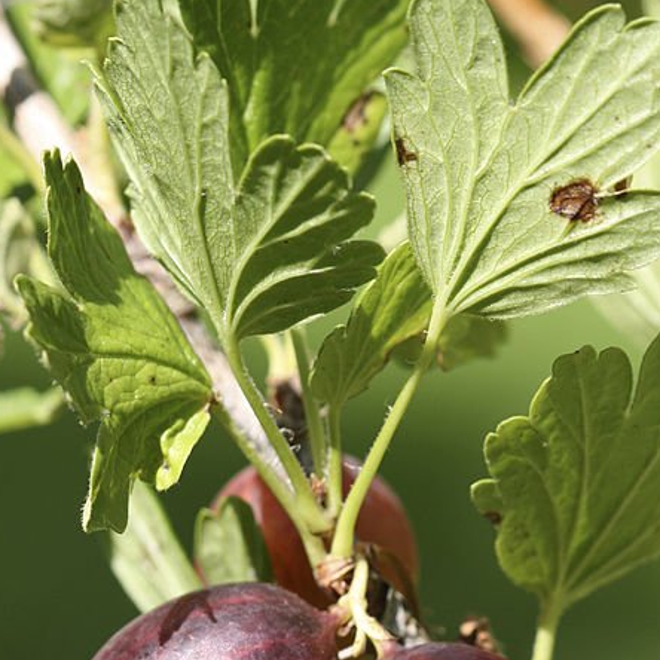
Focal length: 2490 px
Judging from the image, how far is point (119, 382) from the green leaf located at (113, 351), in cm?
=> about 0.2 centimeters
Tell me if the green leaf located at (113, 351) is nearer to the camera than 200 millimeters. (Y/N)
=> Y
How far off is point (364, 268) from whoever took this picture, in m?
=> about 0.176 meters
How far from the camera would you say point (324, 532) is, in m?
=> about 0.185 meters
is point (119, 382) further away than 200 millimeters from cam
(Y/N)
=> N
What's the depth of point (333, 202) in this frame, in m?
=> about 0.171 meters
